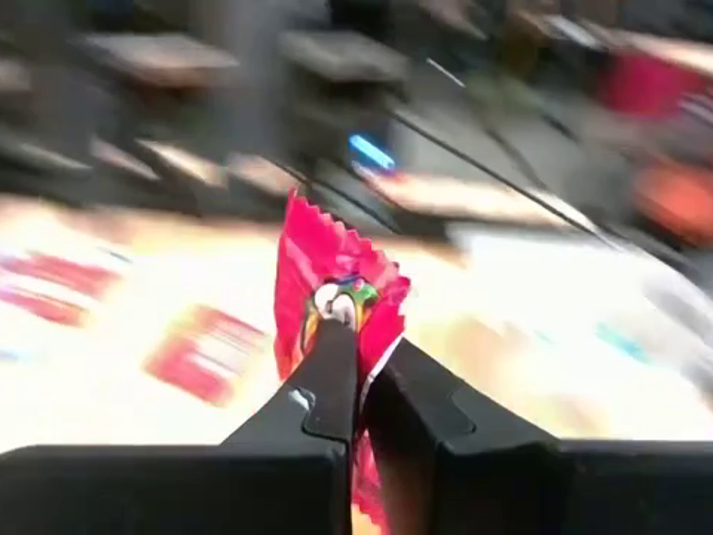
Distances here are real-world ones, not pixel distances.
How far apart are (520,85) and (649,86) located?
0.84 m

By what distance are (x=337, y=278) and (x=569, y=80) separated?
4184 mm

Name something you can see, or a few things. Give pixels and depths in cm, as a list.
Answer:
- red candy (331, 283): 11.2 cm

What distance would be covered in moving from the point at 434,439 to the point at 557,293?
0.47m

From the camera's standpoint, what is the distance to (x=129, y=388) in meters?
0.34

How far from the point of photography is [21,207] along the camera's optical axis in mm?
516

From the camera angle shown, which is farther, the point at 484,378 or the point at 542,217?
the point at 542,217

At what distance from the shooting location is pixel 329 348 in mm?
88

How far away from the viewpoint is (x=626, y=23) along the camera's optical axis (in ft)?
11.09

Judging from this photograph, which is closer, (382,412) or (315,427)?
(315,427)

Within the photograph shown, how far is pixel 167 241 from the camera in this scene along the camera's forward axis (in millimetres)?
509

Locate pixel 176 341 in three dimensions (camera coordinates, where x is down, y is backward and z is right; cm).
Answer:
(6.0, -38.8, -14.8)

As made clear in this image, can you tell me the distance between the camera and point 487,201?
29.01 inches

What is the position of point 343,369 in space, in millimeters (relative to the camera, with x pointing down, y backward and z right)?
(17, -79, -2)

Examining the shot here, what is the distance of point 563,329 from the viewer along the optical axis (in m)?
0.48

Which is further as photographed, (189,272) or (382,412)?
(189,272)

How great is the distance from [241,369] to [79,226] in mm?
276

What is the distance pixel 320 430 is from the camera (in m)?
0.06
